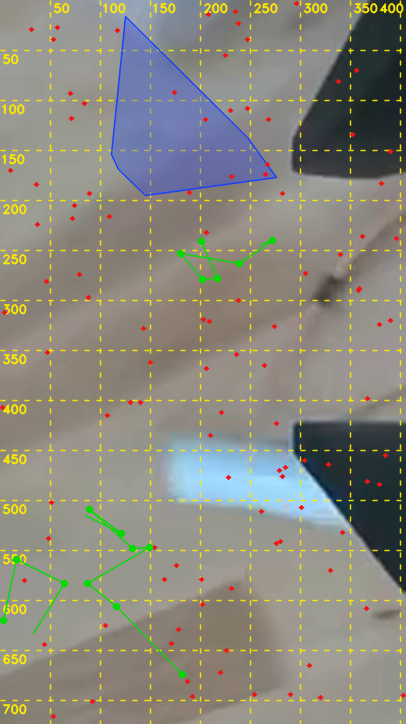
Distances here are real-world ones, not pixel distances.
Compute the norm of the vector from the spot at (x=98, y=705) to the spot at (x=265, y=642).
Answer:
About 8.6 cm.
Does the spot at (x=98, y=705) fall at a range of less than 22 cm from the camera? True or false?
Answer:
false
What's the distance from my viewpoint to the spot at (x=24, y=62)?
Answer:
40.4 cm, roughly.
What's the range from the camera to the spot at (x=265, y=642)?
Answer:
The camera is 37.0 cm from the spot at (x=265, y=642).
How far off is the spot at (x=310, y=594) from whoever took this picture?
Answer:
Maybe 36.4 cm.
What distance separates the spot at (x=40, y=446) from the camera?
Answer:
40.4 cm, roughly.
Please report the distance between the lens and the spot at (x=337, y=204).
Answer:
Estimated at 35.8 cm.
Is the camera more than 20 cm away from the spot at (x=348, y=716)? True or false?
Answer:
true
